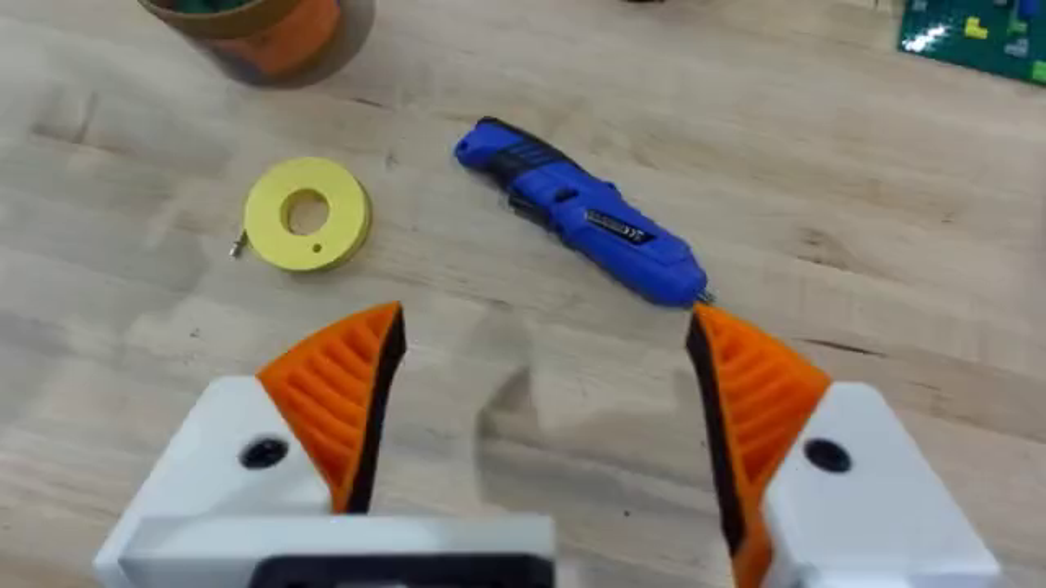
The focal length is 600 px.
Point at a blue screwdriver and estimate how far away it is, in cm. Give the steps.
Location: (581, 214)
Opposite edges: (565, 245), (609, 184)
Apparent span = √((609 − 565)² + (245 − 184)²) = 75 px
True span ≈ 5.4 cm
Depth = focal length × true span / apparent span = 600 × 5.4 / 75 = 43.2 cm
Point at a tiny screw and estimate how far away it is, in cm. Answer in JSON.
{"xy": [239, 245], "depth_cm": 45.5}
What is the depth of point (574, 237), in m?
0.427
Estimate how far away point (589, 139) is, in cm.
47.4
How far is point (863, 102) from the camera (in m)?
0.482
